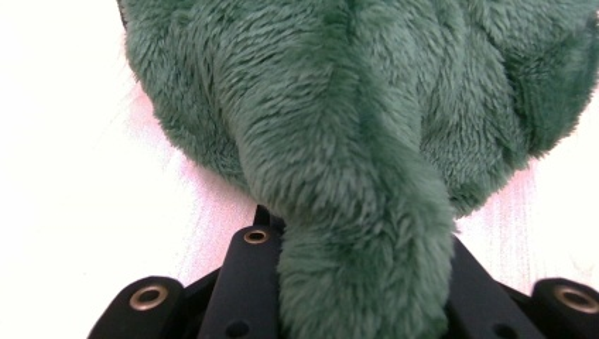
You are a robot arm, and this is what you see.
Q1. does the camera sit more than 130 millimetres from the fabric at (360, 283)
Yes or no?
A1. no

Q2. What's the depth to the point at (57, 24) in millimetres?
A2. 139 millimetres

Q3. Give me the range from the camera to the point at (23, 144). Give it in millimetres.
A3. 117 millimetres

